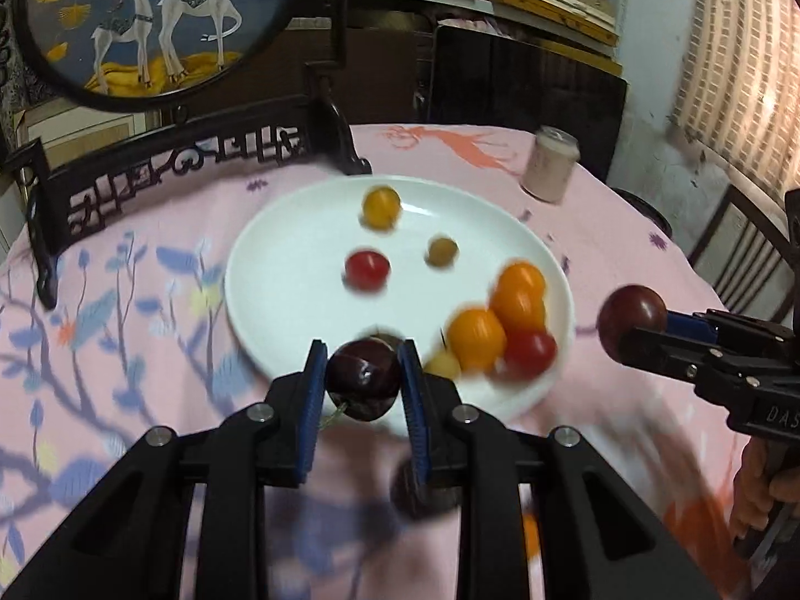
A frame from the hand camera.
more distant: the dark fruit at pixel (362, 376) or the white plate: The white plate
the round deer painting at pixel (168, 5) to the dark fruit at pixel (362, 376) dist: 34.1 centimeters
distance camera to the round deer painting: 20.7 centimeters
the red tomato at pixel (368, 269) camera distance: 24.2 centimeters
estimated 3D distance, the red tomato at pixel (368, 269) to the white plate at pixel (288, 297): 6.1 centimeters
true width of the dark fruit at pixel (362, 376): 2.9 centimeters
